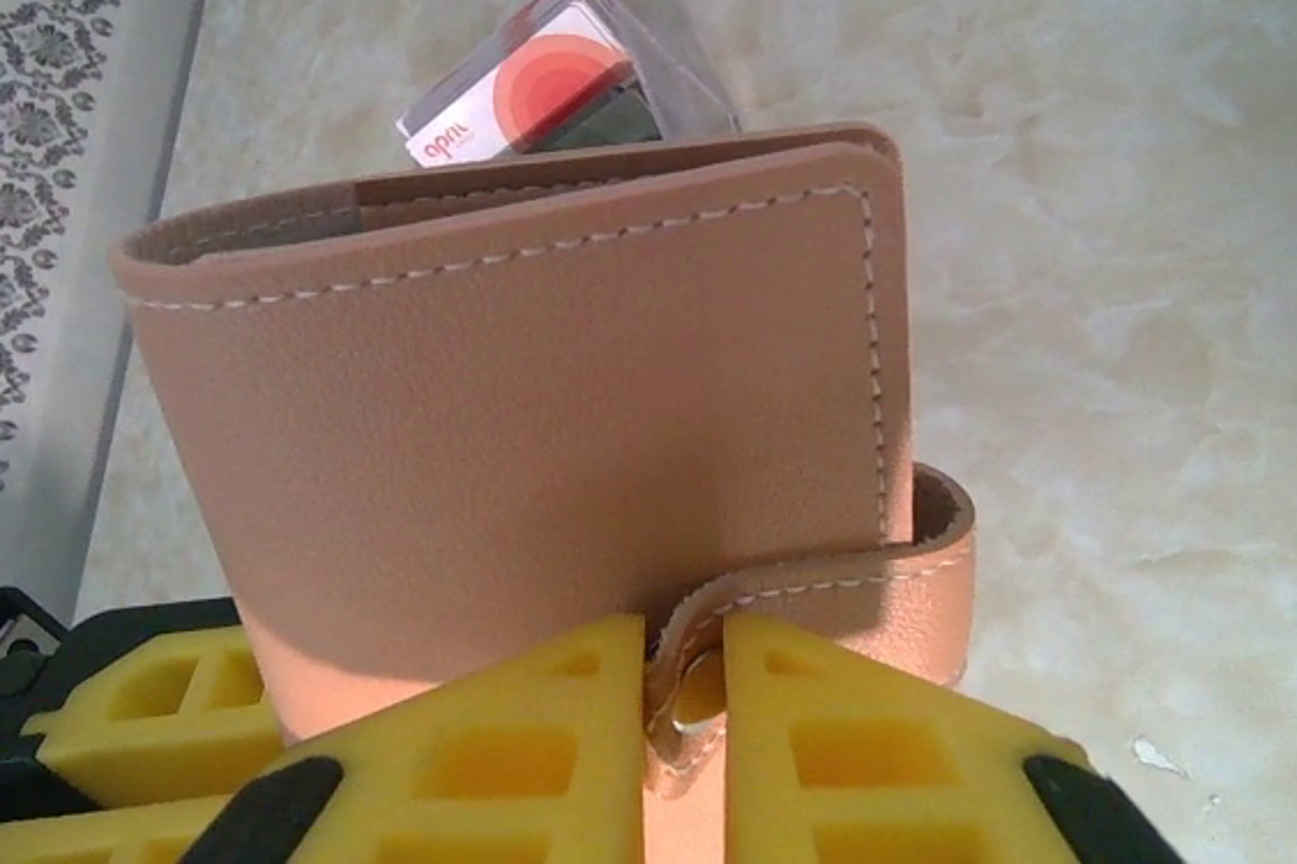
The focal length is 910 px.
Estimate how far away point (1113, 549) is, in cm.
23.2
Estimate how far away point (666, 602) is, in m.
0.090
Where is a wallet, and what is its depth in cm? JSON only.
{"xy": [496, 404], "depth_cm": 7.9}
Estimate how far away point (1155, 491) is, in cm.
22.9
